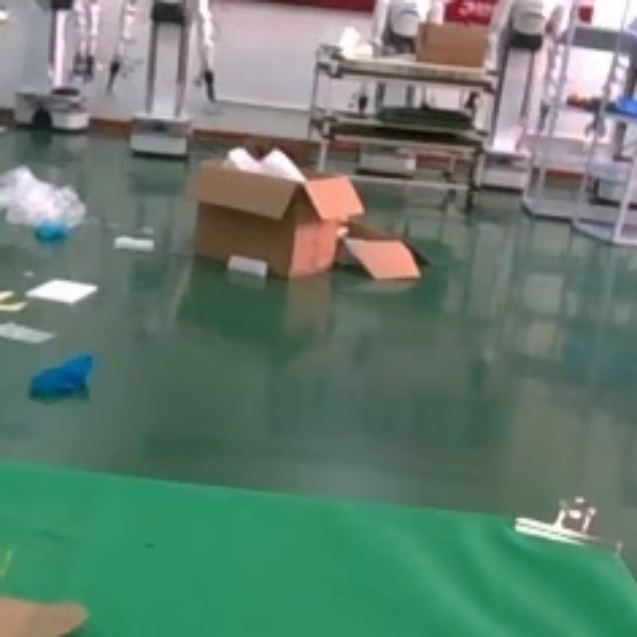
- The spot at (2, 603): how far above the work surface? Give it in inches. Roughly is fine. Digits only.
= 0
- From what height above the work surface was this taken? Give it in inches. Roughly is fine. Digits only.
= 13
